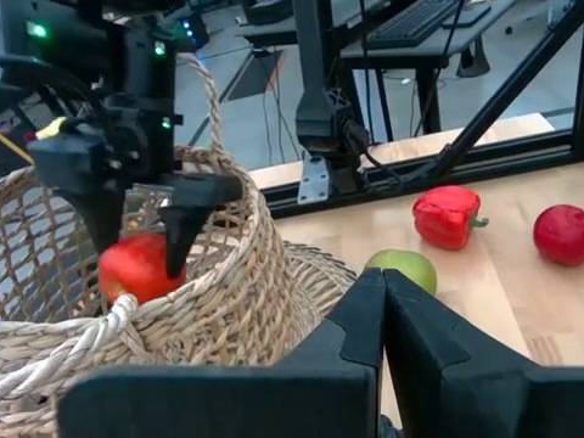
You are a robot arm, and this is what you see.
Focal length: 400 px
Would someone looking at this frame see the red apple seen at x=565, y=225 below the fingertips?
No.
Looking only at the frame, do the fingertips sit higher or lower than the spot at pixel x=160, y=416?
The fingertips are higher in the frame.
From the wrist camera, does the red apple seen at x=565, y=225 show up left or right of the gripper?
Confirmed: right.
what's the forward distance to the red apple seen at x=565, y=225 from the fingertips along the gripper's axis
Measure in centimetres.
Around 30.1 centimetres forward.
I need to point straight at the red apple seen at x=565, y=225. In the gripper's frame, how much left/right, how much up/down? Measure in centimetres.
The gripper should go 22.7 centimetres to the right and 9.2 centimetres down.
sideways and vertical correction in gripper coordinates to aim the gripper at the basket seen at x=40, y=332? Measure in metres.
In the gripper's frame, pointing the fingers straight at the basket seen at x=40, y=332 calls for a shift of 0.198 metres to the left and 0.090 metres down.
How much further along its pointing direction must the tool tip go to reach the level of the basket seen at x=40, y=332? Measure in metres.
Looks like 0.105 metres.
